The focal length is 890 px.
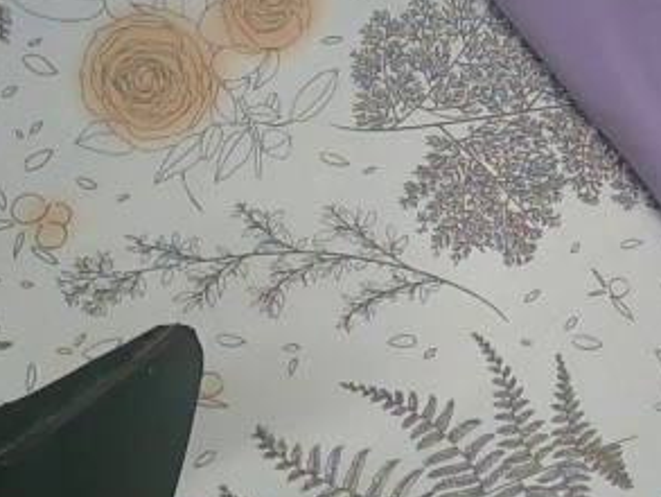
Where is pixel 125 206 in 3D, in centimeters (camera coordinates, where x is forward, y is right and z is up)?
(26.7, -5.9, 1.2)

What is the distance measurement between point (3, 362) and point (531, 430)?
6.17 inches

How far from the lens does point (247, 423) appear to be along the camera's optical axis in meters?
0.27

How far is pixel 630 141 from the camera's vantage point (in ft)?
0.92

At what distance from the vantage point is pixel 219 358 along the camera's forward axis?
0.27 meters

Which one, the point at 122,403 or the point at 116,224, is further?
the point at 116,224

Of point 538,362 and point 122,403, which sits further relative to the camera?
point 538,362

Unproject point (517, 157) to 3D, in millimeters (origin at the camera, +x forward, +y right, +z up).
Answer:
(278, 60, 29)

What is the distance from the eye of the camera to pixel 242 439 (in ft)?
0.87

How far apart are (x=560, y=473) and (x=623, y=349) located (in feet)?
0.15

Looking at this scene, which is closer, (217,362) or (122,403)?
(122,403)

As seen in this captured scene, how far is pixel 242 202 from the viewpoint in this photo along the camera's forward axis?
27.0 centimetres

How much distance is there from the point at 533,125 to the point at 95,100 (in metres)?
0.13

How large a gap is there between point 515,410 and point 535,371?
0.01m

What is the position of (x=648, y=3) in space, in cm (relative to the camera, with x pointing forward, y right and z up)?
(28.2, 10.5, 8.1)

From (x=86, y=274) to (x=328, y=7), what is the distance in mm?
108

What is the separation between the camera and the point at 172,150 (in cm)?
26.9

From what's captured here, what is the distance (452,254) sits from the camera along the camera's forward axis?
0.27m

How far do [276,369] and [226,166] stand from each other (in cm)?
6.2

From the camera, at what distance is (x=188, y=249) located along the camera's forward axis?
26.8cm

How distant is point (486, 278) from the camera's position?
27.5 cm
